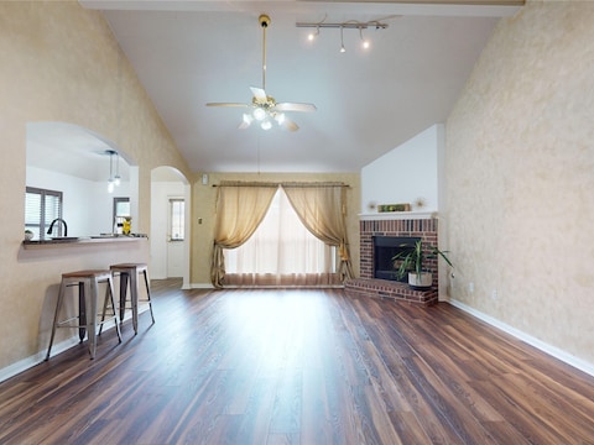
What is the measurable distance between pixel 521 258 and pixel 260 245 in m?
4.40

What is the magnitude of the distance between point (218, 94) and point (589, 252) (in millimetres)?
4461

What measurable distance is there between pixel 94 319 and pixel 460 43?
4.91 metres

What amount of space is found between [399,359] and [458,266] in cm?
235

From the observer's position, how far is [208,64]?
4078 millimetres

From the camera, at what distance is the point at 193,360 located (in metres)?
2.81

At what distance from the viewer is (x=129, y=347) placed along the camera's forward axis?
10.3ft

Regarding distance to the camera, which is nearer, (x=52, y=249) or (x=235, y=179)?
(x=52, y=249)

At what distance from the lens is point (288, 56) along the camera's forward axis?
3.94m

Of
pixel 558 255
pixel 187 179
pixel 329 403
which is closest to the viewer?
pixel 329 403

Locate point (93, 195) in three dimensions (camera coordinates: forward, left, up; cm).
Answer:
(753, 458, 60)

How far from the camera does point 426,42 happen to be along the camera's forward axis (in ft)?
12.2

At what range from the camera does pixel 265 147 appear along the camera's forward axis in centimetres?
564

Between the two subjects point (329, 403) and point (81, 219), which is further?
point (81, 219)

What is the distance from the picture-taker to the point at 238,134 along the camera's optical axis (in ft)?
17.4

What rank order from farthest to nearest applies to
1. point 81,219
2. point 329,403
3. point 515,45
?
point 81,219
point 515,45
point 329,403

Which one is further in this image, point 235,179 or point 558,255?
point 235,179

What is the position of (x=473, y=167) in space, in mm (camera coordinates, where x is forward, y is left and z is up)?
(4053, -2320, 723)

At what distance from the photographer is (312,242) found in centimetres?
634

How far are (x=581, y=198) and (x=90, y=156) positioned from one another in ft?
24.4

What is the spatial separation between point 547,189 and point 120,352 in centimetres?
420

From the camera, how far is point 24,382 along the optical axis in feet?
8.16

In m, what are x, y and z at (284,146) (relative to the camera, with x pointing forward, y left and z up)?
(5.59, 0.21, 1.33)
